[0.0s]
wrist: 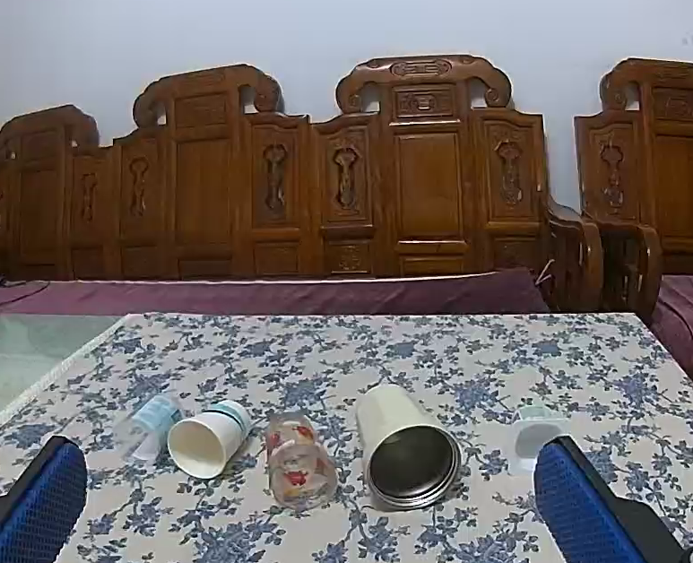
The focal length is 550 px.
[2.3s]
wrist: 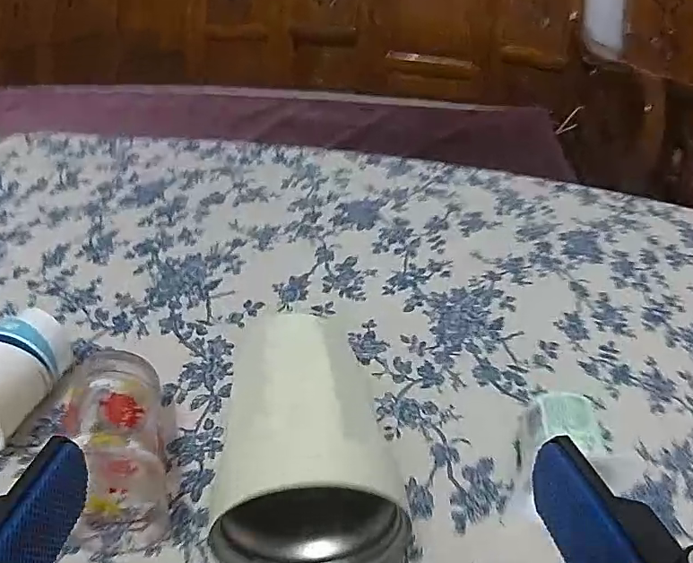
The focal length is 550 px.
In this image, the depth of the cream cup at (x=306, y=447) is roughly 0.22 metres.
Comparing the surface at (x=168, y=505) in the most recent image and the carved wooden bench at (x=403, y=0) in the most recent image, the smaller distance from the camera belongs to the surface at (x=168, y=505) in the most recent image.
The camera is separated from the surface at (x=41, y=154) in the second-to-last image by 1.84 metres.
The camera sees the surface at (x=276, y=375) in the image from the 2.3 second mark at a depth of 0.27 metres.
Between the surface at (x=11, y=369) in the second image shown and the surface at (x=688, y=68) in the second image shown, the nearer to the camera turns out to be the surface at (x=11, y=369) in the second image shown.
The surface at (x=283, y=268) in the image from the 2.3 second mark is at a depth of 0.47 metres.
